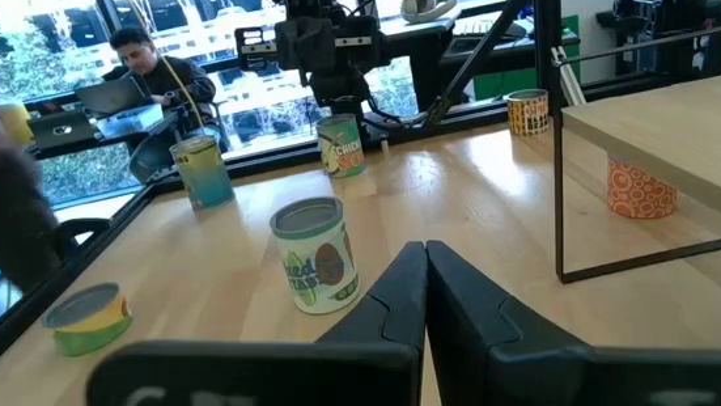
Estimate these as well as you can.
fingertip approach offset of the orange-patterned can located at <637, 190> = 28 cm
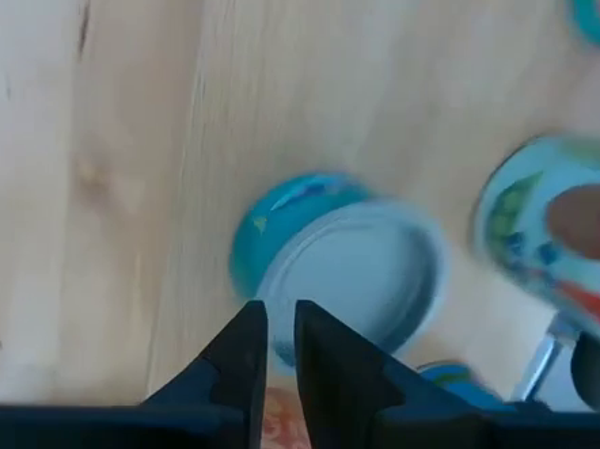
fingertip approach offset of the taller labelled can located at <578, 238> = 3 cm
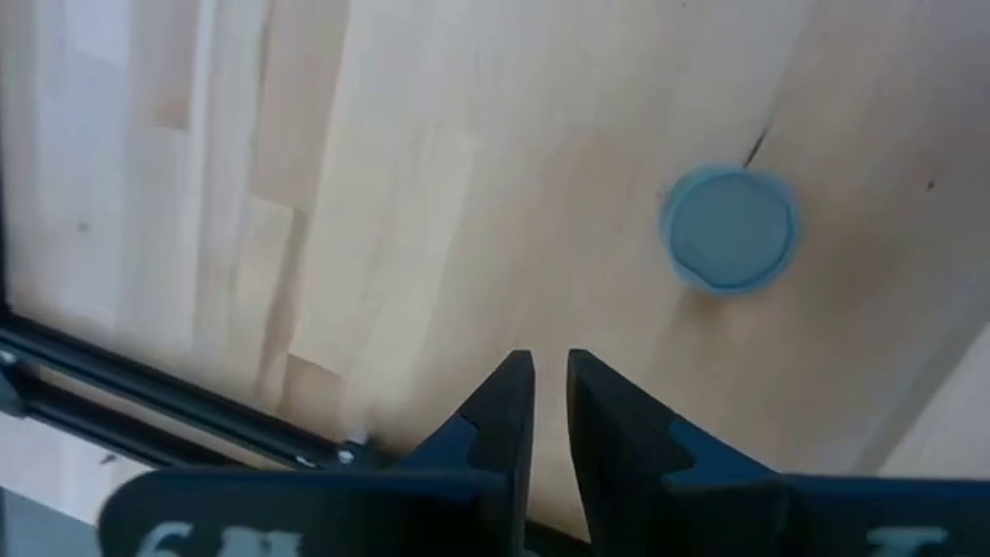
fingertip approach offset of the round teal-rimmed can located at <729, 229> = 15 cm
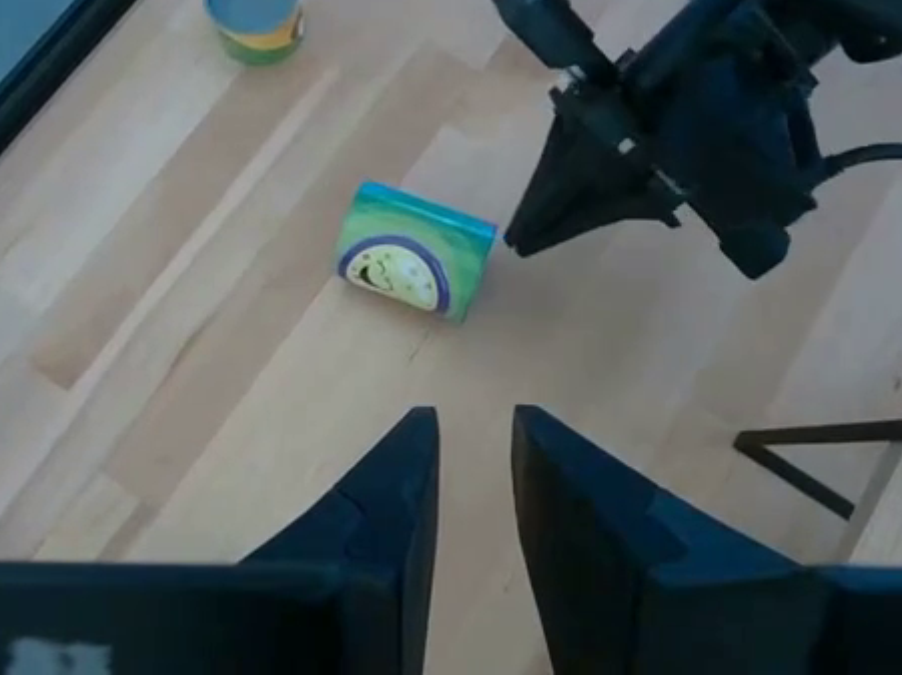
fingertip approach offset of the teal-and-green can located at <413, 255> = 27 cm
